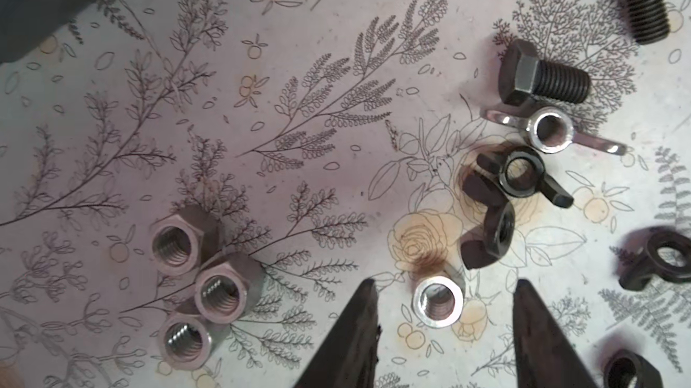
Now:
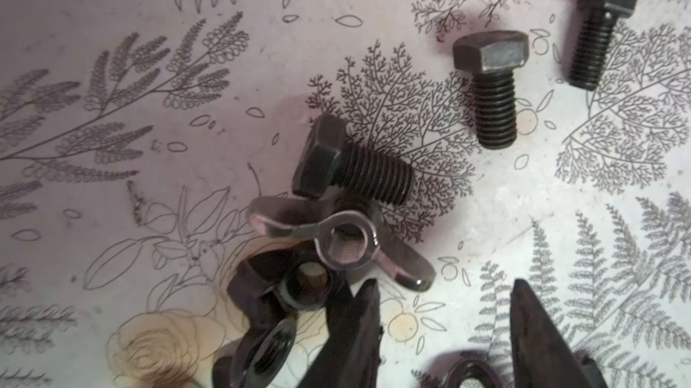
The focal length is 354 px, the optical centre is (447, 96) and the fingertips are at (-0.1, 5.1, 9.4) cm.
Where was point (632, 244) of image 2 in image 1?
out of view
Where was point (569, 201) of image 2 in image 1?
out of view
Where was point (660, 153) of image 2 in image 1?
out of view
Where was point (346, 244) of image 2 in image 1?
[548, 138]
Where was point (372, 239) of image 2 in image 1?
[570, 129]
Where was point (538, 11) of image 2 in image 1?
out of view
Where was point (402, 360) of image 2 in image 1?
[600, 239]
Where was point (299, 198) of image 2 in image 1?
[508, 106]
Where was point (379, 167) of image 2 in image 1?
[564, 74]
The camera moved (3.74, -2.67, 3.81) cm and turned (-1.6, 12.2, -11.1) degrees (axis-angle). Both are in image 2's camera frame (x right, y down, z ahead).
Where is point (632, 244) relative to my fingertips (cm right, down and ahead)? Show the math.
In image 1: out of view, so can't triangulate
Estimated depth ≈ 14.0 cm
Right of the camera ≈ 7.4 cm
Down from the camera ≈ 5.5 cm
From the fingertips = (right, down, depth) - fingertips = (7.4, 5.5, 14.0) - (-0.1, 5.1, 9.4) = (7.5, 0.4, 4.6) cm
Is that point where the fingertips would close? no
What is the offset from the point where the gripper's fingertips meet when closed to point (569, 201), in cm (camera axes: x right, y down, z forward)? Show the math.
In image 1: out of view, so can't triangulate
Estimated depth ≈ 13.3 cm
Right of the camera ≈ 4.6 cm
Down from the camera ≈ 3.7 cm
From the fingertips = (right, down, depth) - fingertips = (4.6, 3.7, 13.3) - (-0.1, 5.1, 9.4) = (4.7, -1.4, 3.9) cm
Is that point where the fingertips would close? no
